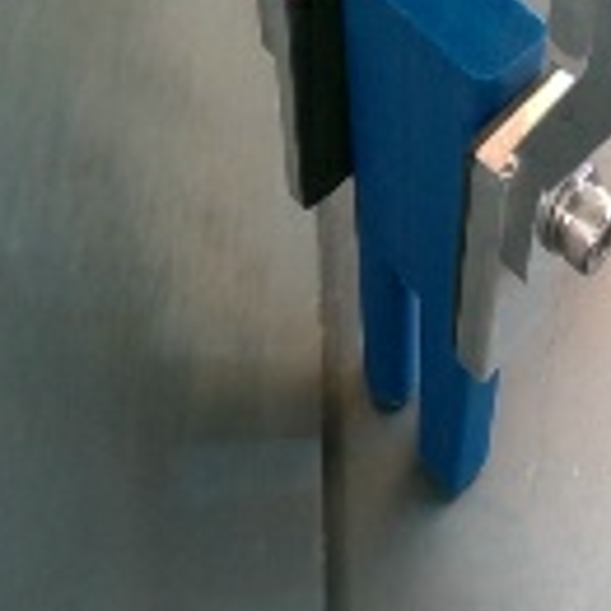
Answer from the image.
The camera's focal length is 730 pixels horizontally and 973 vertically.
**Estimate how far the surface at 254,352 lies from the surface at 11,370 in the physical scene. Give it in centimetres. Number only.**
6.1

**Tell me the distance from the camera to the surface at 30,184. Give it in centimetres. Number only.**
15.9

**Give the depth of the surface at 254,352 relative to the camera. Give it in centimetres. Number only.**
18.4

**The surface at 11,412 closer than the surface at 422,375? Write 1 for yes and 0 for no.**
1

